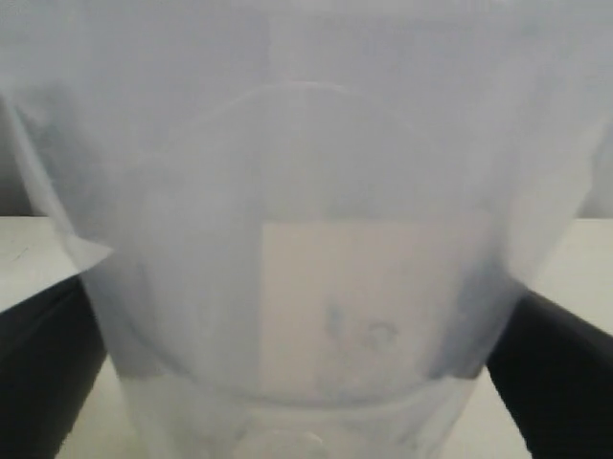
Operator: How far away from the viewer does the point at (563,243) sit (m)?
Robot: 0.281
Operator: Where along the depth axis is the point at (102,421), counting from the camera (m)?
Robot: 0.177
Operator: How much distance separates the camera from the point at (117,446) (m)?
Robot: 0.170
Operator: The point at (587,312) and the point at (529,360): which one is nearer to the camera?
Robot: point at (529,360)
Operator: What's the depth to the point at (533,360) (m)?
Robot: 0.088
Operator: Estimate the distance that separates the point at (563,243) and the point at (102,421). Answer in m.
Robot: 0.257
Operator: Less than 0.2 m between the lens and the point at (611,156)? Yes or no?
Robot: No
